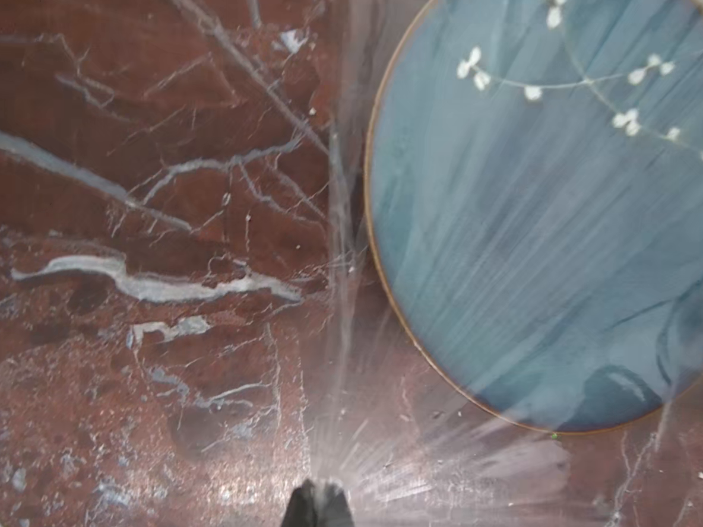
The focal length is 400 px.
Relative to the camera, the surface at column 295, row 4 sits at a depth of 19.7 cm.
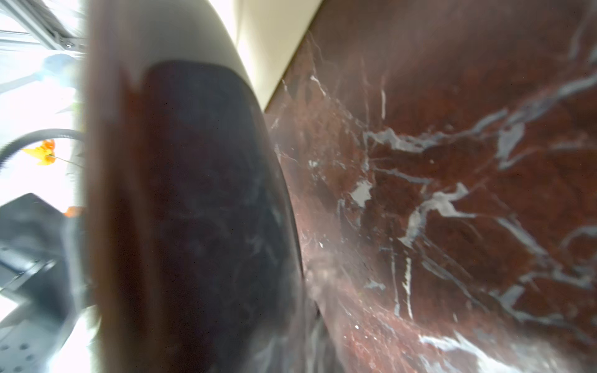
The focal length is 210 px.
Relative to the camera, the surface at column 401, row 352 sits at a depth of 12.3 cm.
